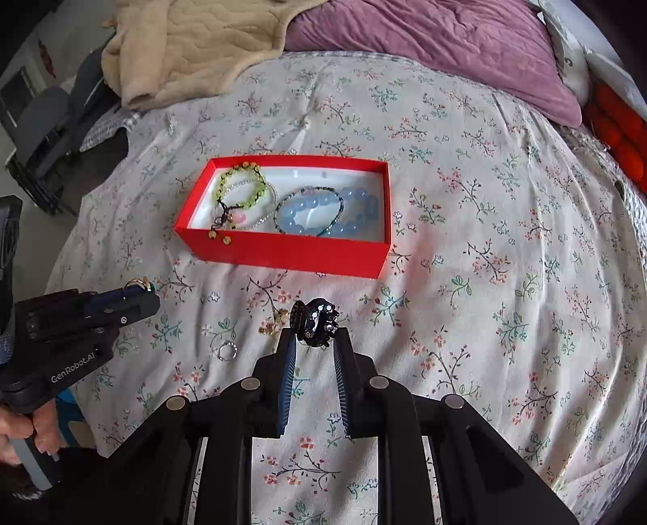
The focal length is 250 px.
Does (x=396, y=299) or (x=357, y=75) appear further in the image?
(x=357, y=75)

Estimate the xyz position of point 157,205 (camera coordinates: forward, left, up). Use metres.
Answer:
(0.282, 0.218, 0.093)

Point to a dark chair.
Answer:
[49,133]

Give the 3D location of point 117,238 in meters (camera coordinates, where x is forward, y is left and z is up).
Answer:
(0.275, 0.291, 0.052)

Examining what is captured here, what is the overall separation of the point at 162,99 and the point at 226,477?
2.369ft

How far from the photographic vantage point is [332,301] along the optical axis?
0.206 metres

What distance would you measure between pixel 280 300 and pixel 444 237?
16.9 centimetres

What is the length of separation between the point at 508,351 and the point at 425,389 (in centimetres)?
9.1

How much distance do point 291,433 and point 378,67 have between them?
53.5 centimetres

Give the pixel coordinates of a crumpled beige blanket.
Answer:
(186, 45)

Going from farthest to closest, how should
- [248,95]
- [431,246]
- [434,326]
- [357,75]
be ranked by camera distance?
1. [248,95]
2. [357,75]
3. [431,246]
4. [434,326]

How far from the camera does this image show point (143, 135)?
1.489ft

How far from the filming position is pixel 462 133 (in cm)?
27.6

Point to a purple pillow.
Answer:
(425, 45)

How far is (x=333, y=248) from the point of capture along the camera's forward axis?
18.0cm

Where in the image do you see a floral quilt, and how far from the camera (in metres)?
(465,250), 0.214 metres

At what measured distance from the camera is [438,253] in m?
0.217

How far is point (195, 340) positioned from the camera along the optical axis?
0.202m

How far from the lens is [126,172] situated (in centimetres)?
37.1

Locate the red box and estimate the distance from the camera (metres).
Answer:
(283, 250), 0.193 metres

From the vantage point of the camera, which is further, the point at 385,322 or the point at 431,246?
the point at 431,246

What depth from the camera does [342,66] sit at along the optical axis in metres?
0.333

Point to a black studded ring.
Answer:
(316, 327)
